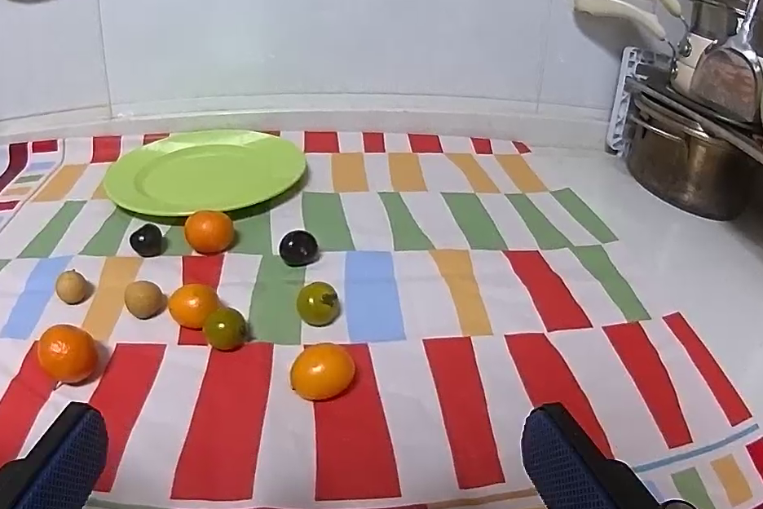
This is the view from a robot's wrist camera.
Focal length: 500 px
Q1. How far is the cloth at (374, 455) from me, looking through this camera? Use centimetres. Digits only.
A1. 25.6

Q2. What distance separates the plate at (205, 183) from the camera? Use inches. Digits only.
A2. 20.7

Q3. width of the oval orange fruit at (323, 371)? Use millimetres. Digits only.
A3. 39

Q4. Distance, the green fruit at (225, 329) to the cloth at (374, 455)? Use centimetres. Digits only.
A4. 12.3

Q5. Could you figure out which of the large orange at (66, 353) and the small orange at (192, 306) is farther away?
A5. small orange

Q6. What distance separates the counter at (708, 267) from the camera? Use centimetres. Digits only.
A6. 40.1

